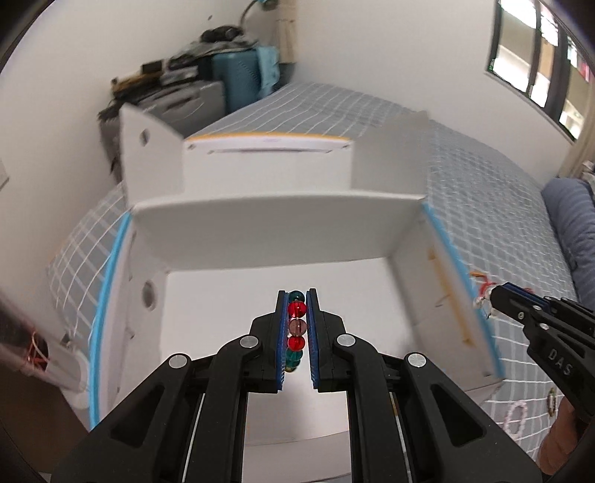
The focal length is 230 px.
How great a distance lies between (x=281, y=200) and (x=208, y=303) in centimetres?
15.3

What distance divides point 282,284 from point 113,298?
197 millimetres

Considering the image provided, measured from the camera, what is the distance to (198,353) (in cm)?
21.7

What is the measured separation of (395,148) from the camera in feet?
0.958

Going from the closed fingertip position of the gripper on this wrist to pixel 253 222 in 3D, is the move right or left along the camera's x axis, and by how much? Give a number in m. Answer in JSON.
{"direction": "left", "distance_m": 0.044}

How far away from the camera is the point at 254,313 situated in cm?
25.7

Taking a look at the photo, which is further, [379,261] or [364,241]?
[379,261]

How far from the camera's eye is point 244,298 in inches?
10.51

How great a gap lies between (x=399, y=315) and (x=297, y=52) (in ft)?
4.101

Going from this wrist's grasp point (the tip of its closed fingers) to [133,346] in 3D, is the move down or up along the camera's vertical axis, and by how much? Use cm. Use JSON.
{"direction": "down", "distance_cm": 6.1}

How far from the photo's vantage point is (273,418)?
184mm

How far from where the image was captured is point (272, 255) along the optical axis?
280 millimetres

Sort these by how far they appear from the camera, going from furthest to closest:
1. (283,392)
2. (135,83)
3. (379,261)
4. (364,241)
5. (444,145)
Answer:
1. (444,145)
2. (135,83)
3. (379,261)
4. (364,241)
5. (283,392)

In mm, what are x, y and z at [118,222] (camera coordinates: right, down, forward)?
(-317, -39, 316)

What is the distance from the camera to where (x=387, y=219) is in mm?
257

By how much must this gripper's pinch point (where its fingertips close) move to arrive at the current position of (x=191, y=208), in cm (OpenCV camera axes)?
(-10.0, -6.9, 7.1)

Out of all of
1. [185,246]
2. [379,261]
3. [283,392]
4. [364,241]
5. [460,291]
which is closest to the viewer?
[460,291]

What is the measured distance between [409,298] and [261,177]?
1.065 feet

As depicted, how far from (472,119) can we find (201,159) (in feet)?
3.883

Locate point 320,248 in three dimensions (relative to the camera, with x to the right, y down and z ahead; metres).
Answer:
(0.031, 0.005, 0.282)

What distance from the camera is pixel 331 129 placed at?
2.259 ft

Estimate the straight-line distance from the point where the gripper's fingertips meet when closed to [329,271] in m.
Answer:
0.179

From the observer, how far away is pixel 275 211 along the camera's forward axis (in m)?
0.224

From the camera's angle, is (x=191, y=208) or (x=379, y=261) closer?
(x=191, y=208)

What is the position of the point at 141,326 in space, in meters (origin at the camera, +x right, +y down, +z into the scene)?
(-0.157, 0.084, 0.183)

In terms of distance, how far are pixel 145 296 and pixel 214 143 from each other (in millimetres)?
304

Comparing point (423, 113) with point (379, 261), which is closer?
point (423, 113)
